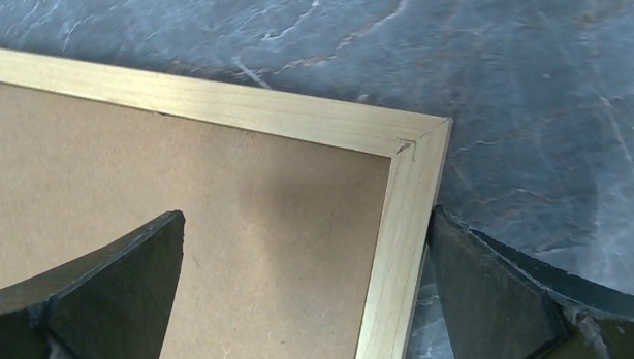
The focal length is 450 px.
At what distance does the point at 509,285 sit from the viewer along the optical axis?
9.0cm

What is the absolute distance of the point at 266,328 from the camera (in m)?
0.177

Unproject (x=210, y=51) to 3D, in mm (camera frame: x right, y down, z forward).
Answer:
(-44, -53, 180)

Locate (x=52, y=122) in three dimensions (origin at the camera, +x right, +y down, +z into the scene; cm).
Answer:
(-12.5, -2.7, 20.6)

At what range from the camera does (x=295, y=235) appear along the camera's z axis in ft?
0.553

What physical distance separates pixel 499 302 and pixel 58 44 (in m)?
0.220

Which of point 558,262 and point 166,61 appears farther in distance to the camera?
point 166,61

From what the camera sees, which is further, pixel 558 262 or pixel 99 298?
pixel 558 262

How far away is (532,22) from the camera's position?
13.8 centimetres

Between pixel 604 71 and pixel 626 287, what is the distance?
0.216ft

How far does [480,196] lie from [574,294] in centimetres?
7.3

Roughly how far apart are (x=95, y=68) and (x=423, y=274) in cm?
16.2

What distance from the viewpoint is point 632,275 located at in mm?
136

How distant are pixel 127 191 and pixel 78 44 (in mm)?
75

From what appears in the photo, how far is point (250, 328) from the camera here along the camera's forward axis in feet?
0.589

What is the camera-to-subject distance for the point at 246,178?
0.173 meters

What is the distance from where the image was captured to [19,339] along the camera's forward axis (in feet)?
0.212

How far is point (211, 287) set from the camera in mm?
184

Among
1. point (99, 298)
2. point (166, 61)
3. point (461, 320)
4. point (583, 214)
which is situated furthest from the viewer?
point (166, 61)

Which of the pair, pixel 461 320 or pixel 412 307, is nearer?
pixel 461 320

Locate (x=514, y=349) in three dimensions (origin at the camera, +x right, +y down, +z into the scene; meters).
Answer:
(0.039, 0.033, 0.089)

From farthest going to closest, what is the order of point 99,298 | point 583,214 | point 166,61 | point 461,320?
point 166,61
point 583,214
point 461,320
point 99,298

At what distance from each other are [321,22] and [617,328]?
13.4 centimetres
